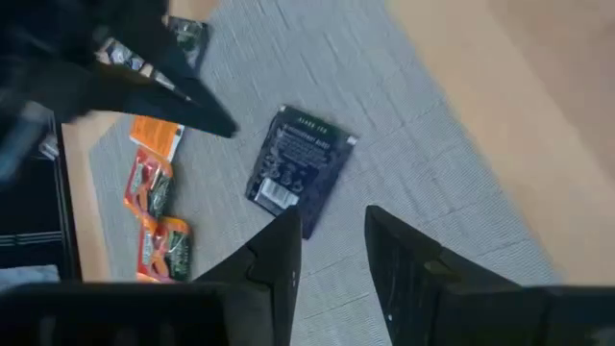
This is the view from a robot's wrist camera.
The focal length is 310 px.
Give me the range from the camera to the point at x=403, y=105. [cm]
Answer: 18.1 centimetres.
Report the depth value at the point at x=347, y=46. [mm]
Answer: 202 millimetres.
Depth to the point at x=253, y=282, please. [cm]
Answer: 5.8 centimetres.
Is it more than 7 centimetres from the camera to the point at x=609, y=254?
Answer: Yes.
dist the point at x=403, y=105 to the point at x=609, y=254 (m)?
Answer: 0.116 metres.
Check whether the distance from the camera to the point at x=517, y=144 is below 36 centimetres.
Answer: Yes.
